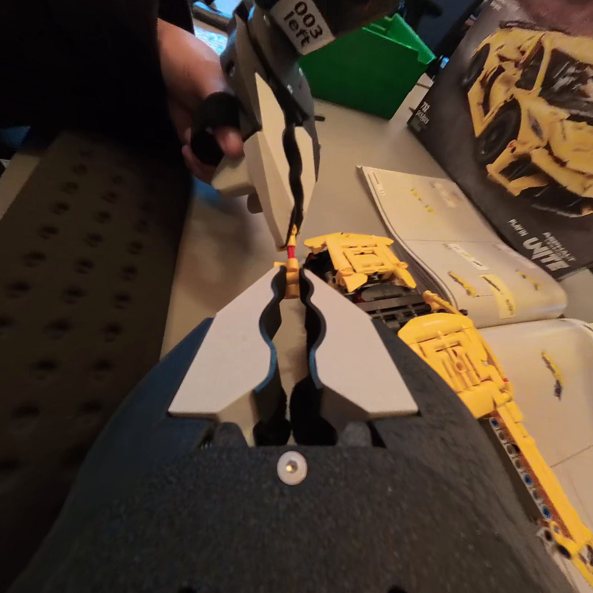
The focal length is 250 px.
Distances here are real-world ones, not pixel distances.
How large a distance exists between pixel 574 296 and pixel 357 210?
348 mm

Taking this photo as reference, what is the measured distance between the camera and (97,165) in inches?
7.75

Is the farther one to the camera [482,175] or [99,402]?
[482,175]

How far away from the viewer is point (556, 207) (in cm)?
32.8

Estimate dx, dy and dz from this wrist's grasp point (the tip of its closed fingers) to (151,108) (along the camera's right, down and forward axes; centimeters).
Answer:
(-12.3, -14.6, 6.1)

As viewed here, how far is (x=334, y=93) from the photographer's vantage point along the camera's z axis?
0.438 m

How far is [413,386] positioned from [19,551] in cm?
16.2

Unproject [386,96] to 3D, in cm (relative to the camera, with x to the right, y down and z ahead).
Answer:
(16.3, -36.1, 44.9)

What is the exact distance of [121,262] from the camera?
0.552 feet

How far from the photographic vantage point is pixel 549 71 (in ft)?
1.038

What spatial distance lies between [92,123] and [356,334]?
0.935ft

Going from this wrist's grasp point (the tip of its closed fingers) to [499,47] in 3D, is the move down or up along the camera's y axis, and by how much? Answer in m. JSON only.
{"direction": "up", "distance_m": 0.340}

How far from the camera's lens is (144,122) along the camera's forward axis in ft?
0.729

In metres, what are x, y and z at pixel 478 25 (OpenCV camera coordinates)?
(0.273, -0.406, 0.373)

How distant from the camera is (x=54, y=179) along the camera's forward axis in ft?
0.580

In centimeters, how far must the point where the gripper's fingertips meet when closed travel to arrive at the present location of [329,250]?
6.8

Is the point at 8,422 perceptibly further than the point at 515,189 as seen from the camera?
No

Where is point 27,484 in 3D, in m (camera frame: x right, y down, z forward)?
(-0.115, 0.080, 0.106)

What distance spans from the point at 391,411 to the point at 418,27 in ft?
4.264

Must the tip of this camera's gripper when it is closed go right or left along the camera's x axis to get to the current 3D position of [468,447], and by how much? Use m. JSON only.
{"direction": "right", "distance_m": 0.040}

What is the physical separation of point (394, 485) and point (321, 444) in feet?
0.442

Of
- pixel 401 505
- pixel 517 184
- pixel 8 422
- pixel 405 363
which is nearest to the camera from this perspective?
pixel 401 505

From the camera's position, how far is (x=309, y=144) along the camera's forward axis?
7.53 inches

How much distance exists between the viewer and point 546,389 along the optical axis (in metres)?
0.222

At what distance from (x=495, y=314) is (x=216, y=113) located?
0.993 feet

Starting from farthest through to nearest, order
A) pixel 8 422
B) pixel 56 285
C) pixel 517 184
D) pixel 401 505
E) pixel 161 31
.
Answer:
pixel 517 184, pixel 161 31, pixel 56 285, pixel 8 422, pixel 401 505

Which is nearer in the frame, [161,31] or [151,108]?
[161,31]
